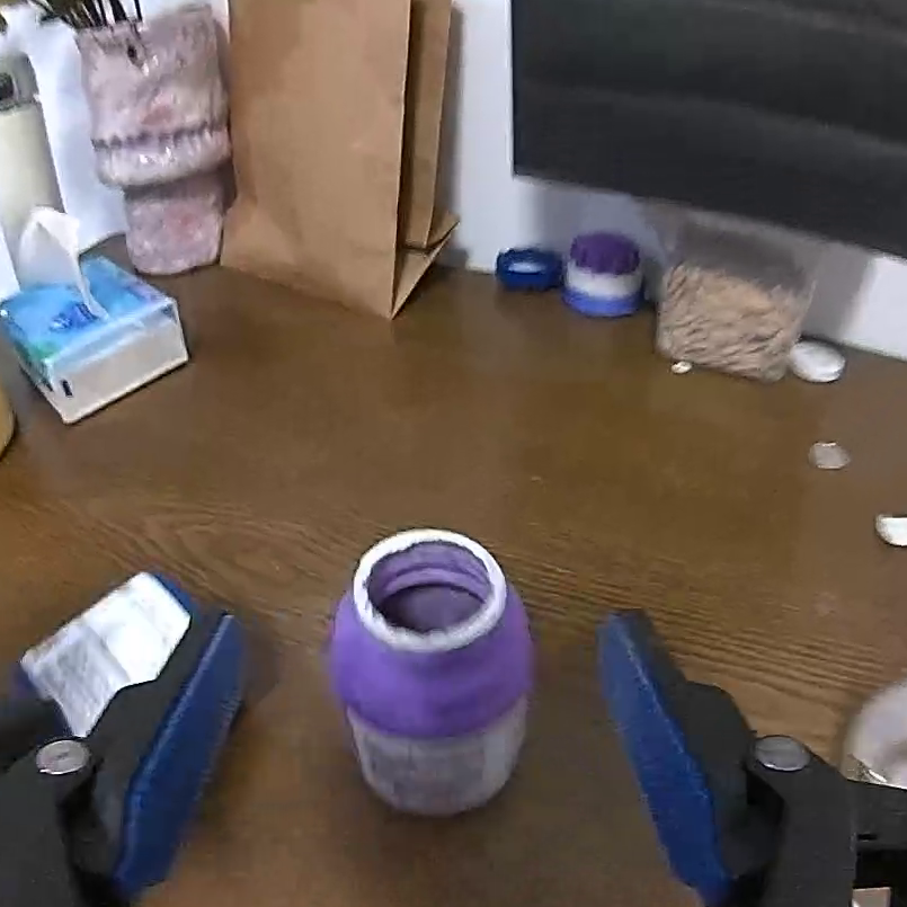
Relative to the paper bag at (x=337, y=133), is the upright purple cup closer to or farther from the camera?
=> closer
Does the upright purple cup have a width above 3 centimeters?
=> yes
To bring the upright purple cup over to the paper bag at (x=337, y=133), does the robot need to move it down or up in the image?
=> up
